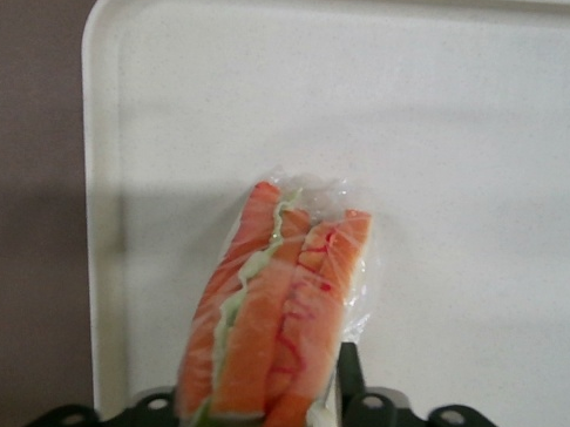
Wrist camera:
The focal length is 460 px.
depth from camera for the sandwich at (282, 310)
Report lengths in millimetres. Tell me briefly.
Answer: From the lens, the sandwich at (282, 310) is about 135 millimetres away.
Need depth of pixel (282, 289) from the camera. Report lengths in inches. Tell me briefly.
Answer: From the lens, pixel (282, 289) is about 5.6 inches away.
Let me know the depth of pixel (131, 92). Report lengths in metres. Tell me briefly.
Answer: From the lens, pixel (131, 92) is about 0.198 metres away.
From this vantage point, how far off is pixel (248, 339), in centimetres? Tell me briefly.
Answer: In camera coordinates, pixel (248, 339) has a depth of 12.6 centimetres.
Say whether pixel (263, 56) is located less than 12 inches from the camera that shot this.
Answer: Yes.
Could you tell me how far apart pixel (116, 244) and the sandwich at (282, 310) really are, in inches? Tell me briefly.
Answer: The segment joining pixel (116, 244) and the sandwich at (282, 310) has a length of 4.1 inches.
